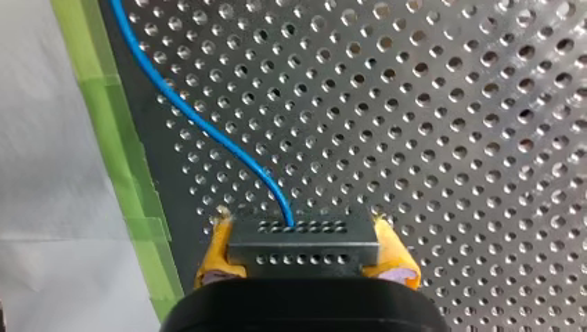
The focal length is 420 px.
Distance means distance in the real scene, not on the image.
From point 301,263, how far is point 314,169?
0.680 feet

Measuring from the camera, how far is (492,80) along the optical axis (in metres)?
0.261

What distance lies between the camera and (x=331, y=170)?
0.313 meters

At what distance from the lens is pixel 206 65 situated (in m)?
0.301

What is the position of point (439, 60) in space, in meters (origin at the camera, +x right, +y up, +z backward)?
(0.090, 0.074, -0.263)

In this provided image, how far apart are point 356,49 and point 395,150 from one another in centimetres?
7.5

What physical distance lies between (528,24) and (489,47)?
0.076 feet

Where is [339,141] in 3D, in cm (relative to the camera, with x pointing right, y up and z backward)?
(3.3, 2.6, -30.5)

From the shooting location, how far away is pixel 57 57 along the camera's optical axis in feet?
1.088

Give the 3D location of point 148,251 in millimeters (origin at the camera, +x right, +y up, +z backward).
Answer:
(-139, -70, -396)

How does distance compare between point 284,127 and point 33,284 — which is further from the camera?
point 33,284

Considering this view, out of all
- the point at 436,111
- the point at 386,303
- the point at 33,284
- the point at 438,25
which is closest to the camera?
the point at 386,303

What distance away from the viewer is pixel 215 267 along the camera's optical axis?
0.113 meters

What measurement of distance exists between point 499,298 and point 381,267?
0.262 m

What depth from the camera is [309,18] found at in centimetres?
27.0

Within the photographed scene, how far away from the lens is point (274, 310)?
0.078 metres

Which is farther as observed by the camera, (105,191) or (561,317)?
(105,191)

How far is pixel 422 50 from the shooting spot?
0.262 m

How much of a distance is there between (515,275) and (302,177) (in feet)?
0.578

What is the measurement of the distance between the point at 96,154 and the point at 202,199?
10.3 centimetres

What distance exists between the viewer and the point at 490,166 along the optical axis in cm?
28.3

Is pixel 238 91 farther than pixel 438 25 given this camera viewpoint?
Yes

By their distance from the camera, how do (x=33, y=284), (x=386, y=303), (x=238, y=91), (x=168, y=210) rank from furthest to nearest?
(x=33, y=284)
(x=168, y=210)
(x=238, y=91)
(x=386, y=303)
